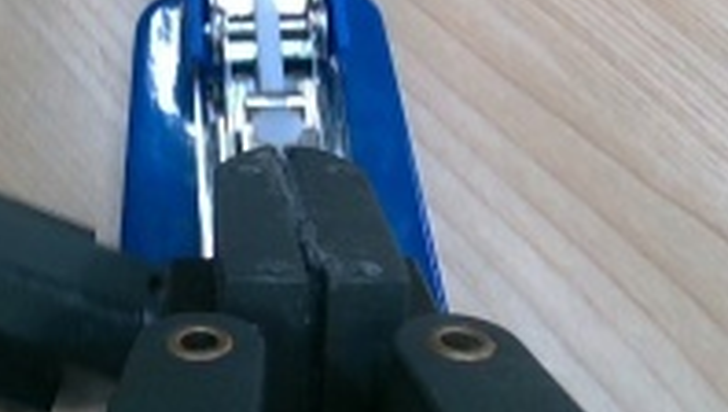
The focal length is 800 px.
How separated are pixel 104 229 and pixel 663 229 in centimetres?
10.3

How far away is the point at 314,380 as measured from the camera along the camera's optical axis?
96mm

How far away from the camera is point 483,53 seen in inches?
6.67

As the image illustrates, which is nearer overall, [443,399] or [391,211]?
[443,399]

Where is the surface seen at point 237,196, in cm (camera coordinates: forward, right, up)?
(10.5, -1.7, 0.1)

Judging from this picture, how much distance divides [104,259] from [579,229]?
98 mm

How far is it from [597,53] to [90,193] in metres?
0.106

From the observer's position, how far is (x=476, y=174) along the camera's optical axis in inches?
6.24

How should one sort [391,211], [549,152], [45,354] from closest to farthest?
1. [45,354]
2. [391,211]
3. [549,152]

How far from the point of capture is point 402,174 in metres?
0.144

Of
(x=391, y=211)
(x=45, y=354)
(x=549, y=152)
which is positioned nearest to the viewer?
(x=45, y=354)

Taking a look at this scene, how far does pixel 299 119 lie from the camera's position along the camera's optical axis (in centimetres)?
12.1

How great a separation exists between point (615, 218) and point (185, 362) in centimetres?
10.3

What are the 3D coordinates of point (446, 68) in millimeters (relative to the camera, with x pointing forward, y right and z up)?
(167, 16, 28)

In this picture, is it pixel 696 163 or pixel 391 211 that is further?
pixel 696 163

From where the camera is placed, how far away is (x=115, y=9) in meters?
0.161

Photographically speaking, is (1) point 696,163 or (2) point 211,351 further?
(1) point 696,163

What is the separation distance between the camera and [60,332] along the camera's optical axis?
0.079 metres

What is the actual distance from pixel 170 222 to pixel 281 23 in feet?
0.125

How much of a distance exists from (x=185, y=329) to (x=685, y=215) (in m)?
0.110

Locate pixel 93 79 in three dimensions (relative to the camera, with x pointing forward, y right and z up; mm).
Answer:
(154, -54, 26)

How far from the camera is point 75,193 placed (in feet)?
0.473

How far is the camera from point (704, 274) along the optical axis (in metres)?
0.157
